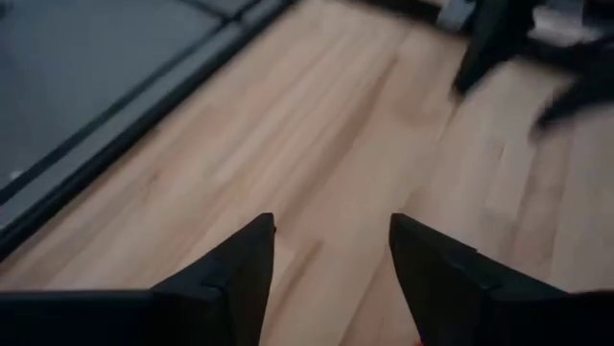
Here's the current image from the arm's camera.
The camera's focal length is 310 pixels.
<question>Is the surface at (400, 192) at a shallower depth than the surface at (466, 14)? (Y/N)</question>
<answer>Y</answer>
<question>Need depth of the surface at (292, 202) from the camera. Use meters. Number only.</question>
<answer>0.420</answer>
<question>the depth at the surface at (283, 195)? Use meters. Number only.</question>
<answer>0.424</answer>
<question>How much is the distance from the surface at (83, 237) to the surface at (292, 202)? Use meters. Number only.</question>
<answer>0.265</answer>
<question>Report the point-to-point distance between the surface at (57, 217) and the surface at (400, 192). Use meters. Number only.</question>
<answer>0.455</answer>
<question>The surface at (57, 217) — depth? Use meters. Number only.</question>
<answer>0.397</answer>
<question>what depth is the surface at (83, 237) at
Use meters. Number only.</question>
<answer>0.385</answer>
